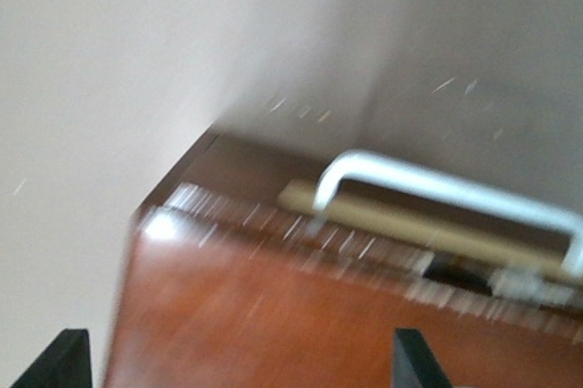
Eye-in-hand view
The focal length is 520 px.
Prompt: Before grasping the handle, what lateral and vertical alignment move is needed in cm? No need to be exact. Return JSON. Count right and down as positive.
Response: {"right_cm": 7, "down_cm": -4}

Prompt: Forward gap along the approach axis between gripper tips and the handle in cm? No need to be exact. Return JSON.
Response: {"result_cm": 14}

